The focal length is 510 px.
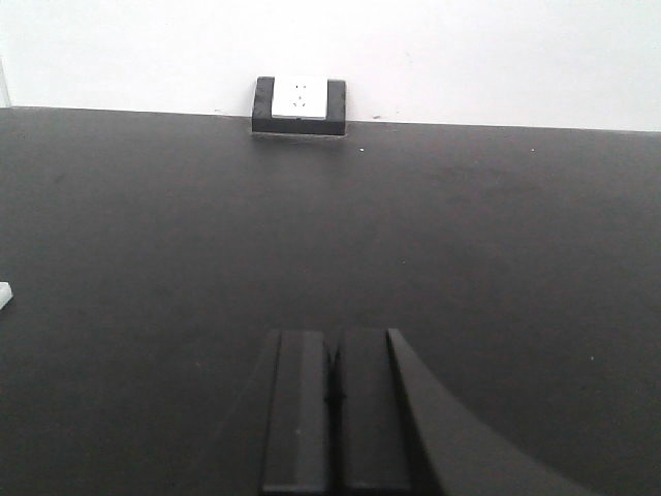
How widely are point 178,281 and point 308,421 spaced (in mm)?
368

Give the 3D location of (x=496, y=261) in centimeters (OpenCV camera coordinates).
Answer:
(15.4, 2.9, 47.6)

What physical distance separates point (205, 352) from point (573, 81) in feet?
2.496

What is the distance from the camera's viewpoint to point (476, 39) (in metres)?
0.813

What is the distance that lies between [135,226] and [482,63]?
0.605 m

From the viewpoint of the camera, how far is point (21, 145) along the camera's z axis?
27.79 inches

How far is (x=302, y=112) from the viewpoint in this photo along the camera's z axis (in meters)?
0.791

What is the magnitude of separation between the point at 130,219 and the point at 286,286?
0.660ft

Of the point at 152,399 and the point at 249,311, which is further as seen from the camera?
the point at 249,311

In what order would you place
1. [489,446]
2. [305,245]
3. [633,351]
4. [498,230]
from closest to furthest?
[489,446]
[633,351]
[305,245]
[498,230]

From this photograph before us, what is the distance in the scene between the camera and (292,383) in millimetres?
93

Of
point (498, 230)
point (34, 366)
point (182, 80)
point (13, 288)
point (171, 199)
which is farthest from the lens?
point (182, 80)

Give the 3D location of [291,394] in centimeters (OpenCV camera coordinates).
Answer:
(-0.7, 2.9, 9.0)

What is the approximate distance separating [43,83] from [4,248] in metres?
0.498

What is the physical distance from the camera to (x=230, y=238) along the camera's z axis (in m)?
0.499

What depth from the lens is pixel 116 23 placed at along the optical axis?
2.648ft

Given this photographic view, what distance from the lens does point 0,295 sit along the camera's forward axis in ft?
1.272

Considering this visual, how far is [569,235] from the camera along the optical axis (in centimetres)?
52.8

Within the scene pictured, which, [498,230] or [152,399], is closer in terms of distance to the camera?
[152,399]

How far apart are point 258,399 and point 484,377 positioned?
0.943 ft

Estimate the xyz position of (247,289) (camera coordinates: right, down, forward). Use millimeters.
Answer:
(-69, 49, 422)

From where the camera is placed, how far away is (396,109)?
0.866 m
